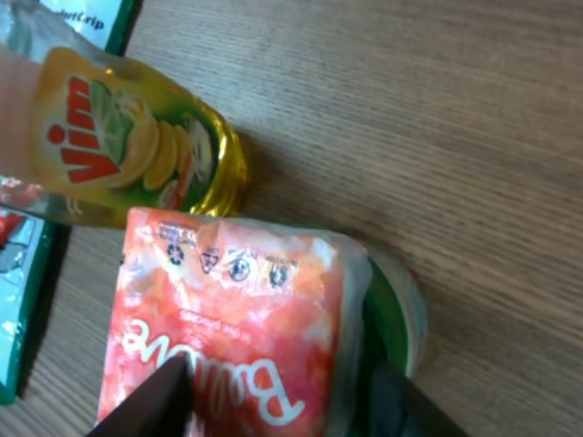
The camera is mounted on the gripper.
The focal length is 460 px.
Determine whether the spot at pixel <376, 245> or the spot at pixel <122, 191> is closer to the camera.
the spot at pixel <122, 191>

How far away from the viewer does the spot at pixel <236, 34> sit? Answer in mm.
approximately 231 mm

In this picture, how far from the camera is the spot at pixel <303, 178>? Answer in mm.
approximately 208 mm

